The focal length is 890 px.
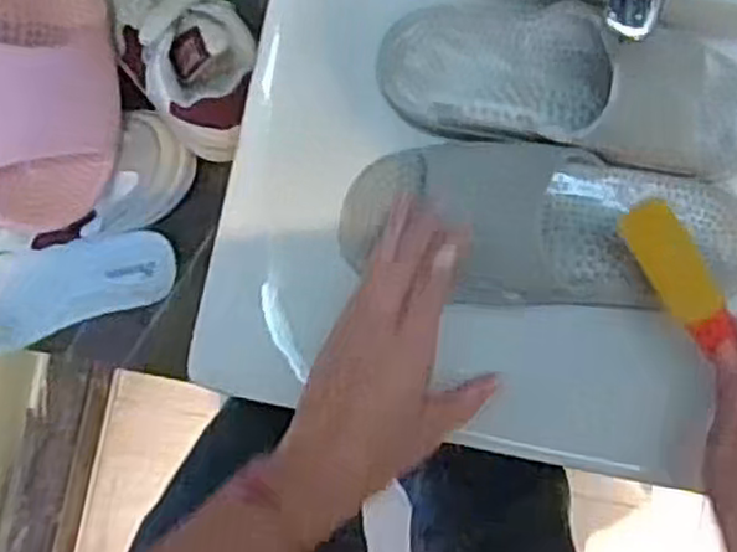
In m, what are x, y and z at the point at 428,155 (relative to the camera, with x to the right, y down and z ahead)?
(0.040, -0.080, 0.584)

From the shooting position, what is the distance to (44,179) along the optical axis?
62.2cm

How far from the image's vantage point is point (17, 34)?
1.914 ft

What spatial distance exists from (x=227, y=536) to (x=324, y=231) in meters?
0.214

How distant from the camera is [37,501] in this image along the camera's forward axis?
127.2cm

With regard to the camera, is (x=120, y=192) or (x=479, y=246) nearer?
(x=479, y=246)

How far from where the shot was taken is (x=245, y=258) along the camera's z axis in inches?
22.92

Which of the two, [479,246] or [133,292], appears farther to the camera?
[133,292]

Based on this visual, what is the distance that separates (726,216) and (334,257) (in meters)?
0.259

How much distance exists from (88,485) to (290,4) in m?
0.951

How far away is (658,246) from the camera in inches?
20.11

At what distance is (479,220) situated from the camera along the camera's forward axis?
58.2 centimetres

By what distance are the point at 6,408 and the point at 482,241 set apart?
0.858 meters

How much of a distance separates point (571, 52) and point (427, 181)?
12.8 cm

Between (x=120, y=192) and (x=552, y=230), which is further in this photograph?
(x=120, y=192)

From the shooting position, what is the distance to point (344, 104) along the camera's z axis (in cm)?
58.0

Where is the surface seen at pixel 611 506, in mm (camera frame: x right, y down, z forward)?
(331, 305, 1253)

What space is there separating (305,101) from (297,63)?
0.081 ft

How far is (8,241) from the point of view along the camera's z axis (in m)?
0.675

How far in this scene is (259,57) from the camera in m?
0.571

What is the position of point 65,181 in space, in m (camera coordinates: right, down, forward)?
(-0.205, -0.068, 0.630)
